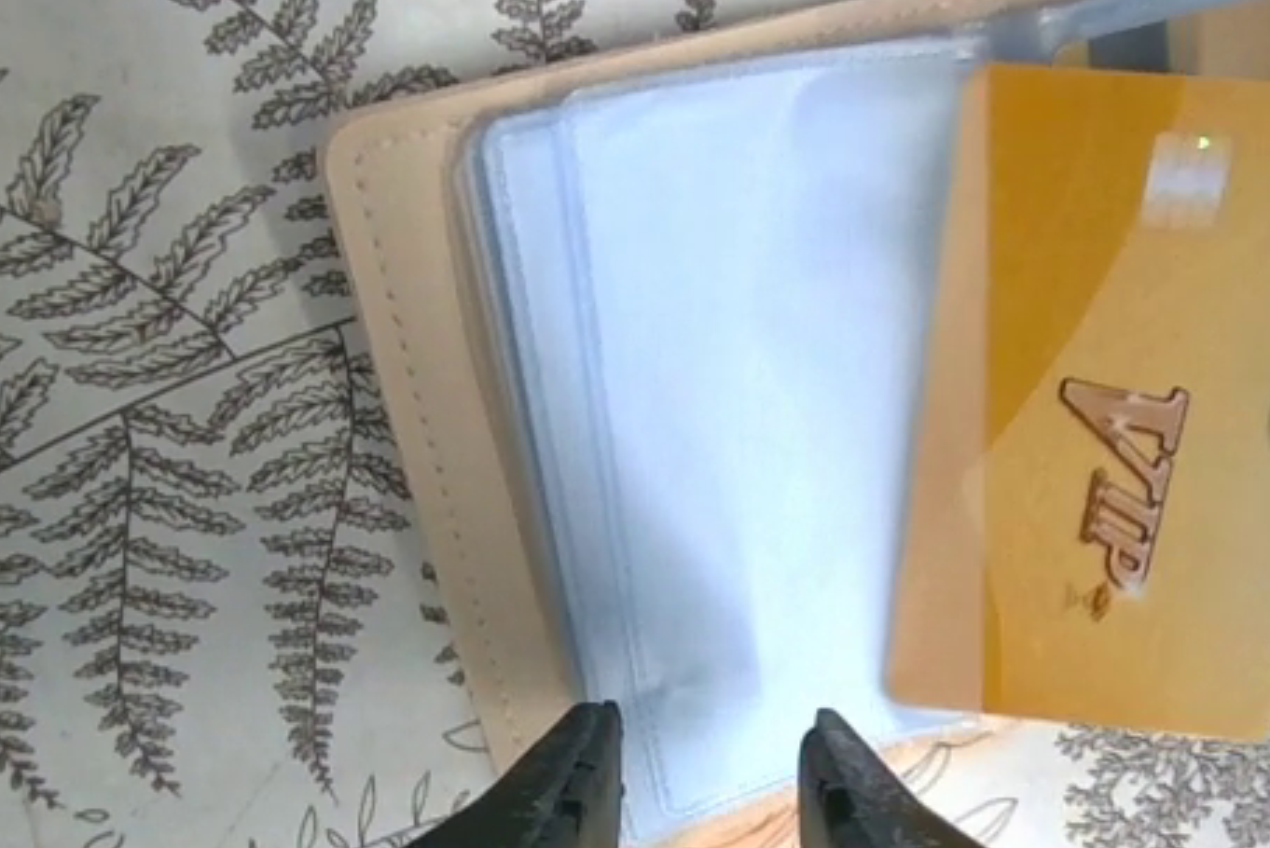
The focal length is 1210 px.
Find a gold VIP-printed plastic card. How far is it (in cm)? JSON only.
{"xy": [1190, 216], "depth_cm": 13.6}
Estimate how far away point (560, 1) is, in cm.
13.2
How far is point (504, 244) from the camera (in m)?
0.130
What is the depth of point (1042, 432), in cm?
15.1
